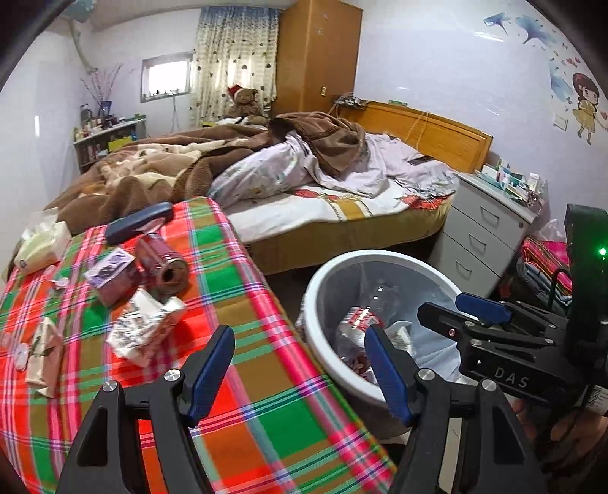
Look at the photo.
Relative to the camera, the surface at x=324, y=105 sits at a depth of 1.742 metres.
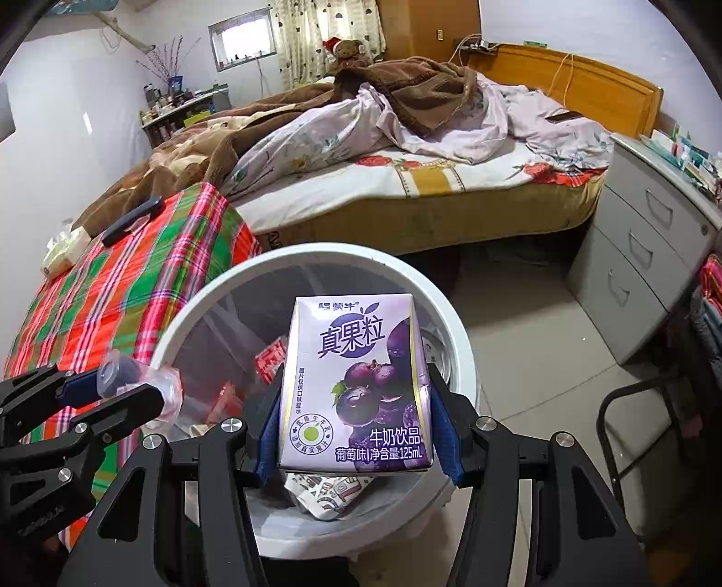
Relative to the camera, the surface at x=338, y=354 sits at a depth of 0.096 metres.
